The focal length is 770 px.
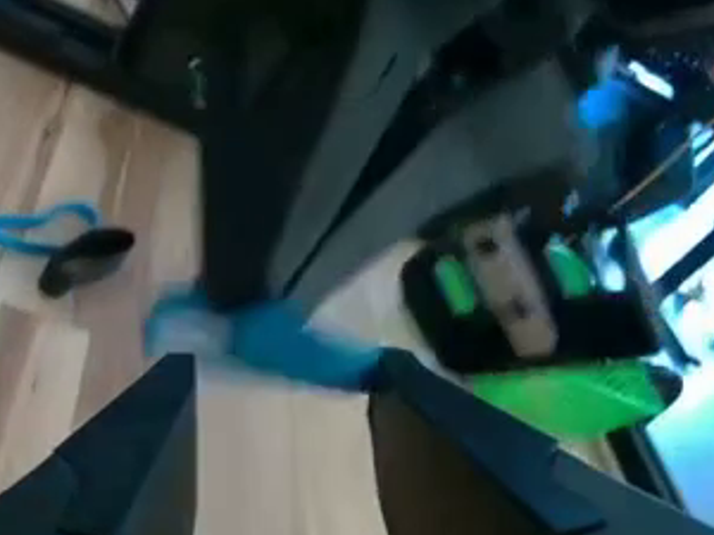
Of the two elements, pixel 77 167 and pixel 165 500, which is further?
pixel 77 167

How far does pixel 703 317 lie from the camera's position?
351.0 centimetres

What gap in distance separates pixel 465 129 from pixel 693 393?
306.9 centimetres

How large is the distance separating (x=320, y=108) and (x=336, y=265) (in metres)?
0.023

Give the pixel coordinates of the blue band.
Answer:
(265, 338)

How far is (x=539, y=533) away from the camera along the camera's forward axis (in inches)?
2.55

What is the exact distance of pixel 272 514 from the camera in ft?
1.127

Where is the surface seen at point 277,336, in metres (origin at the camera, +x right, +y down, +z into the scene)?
(-0.011, 0.009, 0.104)

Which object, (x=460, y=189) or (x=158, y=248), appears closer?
(x=460, y=189)

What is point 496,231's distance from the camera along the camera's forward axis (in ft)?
0.603

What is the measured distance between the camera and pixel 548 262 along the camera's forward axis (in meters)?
0.195

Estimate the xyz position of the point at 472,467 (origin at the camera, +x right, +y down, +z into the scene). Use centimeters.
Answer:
(1.0, 1.9, 7.5)

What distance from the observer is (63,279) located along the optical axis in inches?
13.91

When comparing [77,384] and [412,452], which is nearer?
[412,452]

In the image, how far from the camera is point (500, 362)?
8.11 inches

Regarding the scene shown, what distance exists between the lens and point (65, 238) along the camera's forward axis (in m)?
0.386

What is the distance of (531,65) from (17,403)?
0.251 metres
